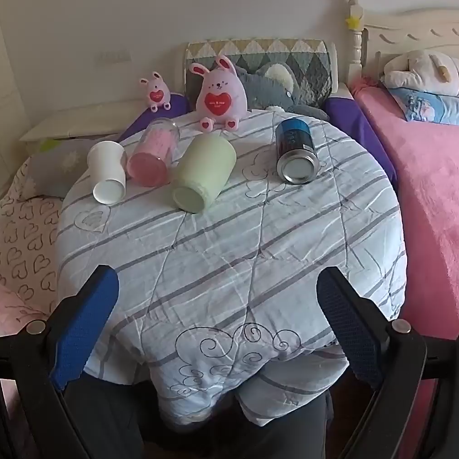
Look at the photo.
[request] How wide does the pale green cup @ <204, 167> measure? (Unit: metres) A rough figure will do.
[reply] around 0.07 metres
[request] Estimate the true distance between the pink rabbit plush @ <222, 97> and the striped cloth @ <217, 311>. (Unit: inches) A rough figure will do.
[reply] around 17 inches
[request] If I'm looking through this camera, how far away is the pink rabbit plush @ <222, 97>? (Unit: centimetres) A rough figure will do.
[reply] around 57 centimetres
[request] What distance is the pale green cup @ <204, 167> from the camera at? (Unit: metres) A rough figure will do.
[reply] around 0.39 metres
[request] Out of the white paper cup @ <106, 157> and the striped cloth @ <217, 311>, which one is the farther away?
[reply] the white paper cup
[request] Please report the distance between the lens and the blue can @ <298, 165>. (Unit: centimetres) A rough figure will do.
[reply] around 40 centimetres
